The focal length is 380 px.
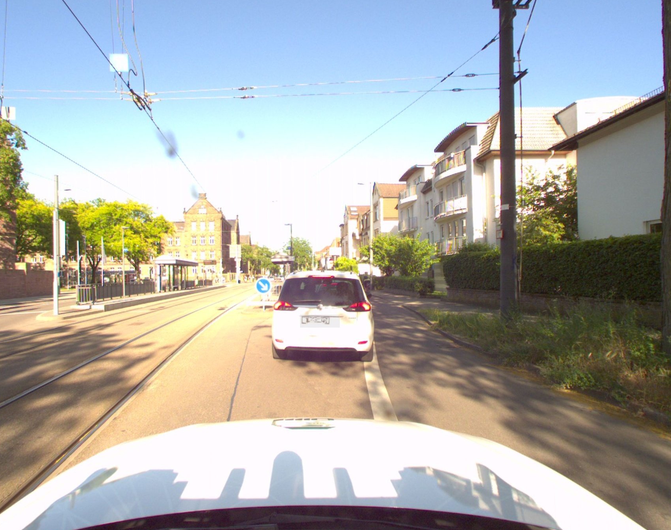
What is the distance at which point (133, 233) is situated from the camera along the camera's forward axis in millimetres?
50107

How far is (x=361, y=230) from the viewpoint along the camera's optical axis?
6468 cm

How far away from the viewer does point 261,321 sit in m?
12.6

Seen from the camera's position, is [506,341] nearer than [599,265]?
Yes

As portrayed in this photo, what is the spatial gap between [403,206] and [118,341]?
34.2 m

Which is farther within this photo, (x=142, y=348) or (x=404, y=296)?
(x=404, y=296)

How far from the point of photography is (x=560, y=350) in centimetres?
600

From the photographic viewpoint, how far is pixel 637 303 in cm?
619

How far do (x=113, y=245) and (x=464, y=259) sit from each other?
46107 mm

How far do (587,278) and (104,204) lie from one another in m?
55.8

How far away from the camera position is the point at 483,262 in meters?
16.1

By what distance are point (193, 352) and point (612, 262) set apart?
10158 millimetres

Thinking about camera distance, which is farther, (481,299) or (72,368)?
(481,299)

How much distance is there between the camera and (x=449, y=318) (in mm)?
10961

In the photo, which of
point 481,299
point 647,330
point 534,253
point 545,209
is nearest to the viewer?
point 647,330

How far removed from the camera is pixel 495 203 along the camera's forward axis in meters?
24.7

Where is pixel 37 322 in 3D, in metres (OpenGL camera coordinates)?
(-10.47, -2.00, -12.37)

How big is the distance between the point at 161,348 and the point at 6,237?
39.9 m

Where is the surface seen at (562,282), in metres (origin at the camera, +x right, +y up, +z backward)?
(6.57, -0.51, -11.95)

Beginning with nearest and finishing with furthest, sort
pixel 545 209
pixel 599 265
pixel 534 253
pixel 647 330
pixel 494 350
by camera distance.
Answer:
pixel 647 330 < pixel 494 350 < pixel 599 265 < pixel 534 253 < pixel 545 209

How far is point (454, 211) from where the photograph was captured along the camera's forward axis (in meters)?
27.4

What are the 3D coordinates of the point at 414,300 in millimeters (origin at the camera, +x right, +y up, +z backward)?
(4353, -1990, -22174)

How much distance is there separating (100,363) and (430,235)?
101 feet
